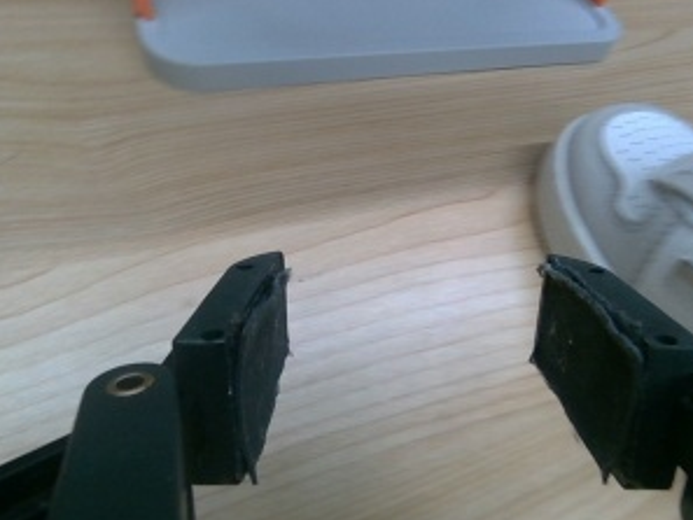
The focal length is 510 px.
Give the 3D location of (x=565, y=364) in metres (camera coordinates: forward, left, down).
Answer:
(0.086, -0.038, 0.018)

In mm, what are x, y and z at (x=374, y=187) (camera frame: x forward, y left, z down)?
(191, -11, -27)

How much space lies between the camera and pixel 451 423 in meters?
0.146

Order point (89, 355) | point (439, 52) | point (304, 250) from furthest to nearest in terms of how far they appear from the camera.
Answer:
point (439, 52) → point (304, 250) → point (89, 355)

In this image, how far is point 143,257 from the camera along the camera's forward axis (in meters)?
0.160

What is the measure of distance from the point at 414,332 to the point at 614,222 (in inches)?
2.86

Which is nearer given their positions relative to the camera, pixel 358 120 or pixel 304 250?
pixel 304 250

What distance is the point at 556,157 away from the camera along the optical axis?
185 millimetres

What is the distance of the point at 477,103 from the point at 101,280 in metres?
0.171

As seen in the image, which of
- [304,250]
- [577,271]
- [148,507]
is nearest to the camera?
[148,507]

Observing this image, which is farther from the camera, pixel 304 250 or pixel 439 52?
pixel 439 52

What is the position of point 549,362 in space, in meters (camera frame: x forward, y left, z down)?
(0.091, -0.037, 0.019)

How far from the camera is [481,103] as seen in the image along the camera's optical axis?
0.229m

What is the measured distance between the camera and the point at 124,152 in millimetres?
181

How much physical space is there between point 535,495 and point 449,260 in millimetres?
79

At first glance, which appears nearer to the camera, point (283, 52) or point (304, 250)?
point (304, 250)

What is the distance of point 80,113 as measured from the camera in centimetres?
18.7

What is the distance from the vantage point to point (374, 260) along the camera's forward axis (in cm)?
17.3

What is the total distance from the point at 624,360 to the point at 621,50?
0.271m

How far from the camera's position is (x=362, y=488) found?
0.133m

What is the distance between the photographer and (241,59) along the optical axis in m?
0.202

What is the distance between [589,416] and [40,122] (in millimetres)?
194

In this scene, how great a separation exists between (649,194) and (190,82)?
16.9 centimetres
